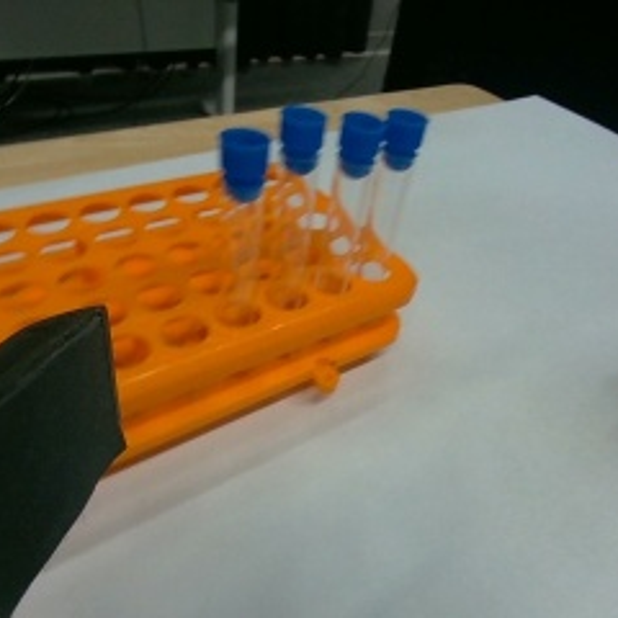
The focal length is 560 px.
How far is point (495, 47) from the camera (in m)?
1.242
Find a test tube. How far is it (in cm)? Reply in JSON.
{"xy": [405, 122], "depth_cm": 20.7}
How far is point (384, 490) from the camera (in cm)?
22.4
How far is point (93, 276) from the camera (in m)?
0.226
